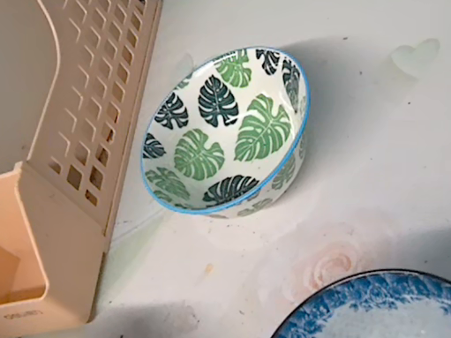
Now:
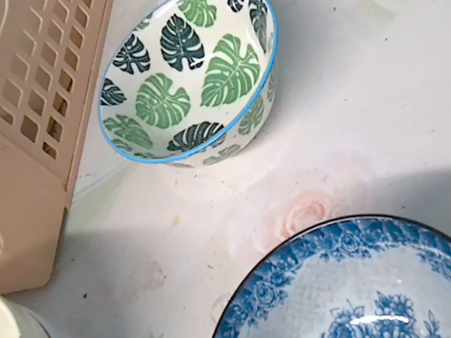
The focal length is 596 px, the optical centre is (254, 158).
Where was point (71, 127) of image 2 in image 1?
[111, 176]
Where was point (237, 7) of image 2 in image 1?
[271, 70]
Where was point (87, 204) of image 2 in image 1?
[125, 249]
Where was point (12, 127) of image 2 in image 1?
[60, 176]
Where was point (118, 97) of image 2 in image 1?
[159, 151]
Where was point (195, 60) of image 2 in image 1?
[230, 117]
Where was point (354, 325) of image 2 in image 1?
out of view
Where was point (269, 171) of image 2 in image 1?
[298, 224]
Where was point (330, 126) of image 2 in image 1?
[356, 183]
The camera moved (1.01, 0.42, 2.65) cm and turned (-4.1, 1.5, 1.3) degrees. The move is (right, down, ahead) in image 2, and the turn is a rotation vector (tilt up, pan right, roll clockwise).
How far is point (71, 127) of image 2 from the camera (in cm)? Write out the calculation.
Match in image 1: (111, 176)
Lens distortion: small
With the camera's turn undone = (111, 176) rotated by (4.1, -1.5, -1.3) degrees = (94, 137)
Parallax in x = 94 - 71 = 23 px
Pixels from centre = 94 - 254 = -160 px
Depth = (focal length * move right - pixels from centre * move ahead) / parallax = (596 * 1.01 - (-160) * 2.65) / 23 = (601.96 - (-424)) / 23 = 1025.96 / 23 = 44.6 cm
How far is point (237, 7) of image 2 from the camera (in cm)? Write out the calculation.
Match in image 1: (271, 70)
Lens distortion: small, but non-square pixels can throw off triangulation
Depth by eye: about 38.0 cm
